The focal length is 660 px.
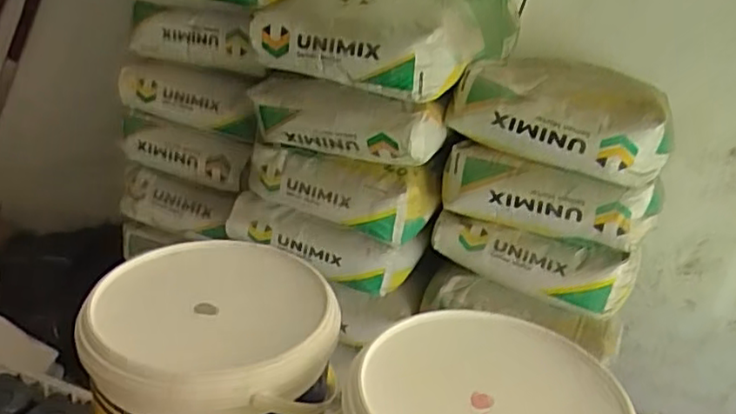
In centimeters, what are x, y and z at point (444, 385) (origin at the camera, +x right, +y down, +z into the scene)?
(5.7, 13.4, 49.8)

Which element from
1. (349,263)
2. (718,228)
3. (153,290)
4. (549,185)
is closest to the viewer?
(153,290)

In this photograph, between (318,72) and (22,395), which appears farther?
(318,72)

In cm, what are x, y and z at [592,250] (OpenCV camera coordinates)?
(37.9, 7.4, 111.6)

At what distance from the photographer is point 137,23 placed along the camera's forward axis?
1.337 m

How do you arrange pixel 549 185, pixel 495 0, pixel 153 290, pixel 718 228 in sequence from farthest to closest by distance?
pixel 718 228
pixel 495 0
pixel 549 185
pixel 153 290

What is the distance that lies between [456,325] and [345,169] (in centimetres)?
68.6

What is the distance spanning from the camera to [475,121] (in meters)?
1.088

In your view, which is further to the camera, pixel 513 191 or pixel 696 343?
pixel 696 343

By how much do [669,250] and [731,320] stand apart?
23.1 cm

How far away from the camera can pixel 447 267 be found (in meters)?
1.263

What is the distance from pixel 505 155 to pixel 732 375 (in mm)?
1044

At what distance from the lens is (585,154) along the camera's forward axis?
1039 mm

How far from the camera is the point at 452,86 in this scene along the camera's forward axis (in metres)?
1.112

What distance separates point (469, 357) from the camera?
0.495 metres

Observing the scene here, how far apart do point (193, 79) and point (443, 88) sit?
1.581ft

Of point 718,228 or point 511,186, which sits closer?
point 511,186

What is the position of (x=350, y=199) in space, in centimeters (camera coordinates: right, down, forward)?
(-3.1, -1.3, 115.0)

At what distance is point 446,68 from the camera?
1.086 meters

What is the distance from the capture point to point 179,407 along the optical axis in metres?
0.415

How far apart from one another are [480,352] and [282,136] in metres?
0.780

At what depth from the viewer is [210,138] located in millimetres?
1326

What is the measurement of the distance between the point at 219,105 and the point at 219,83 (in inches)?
2.02
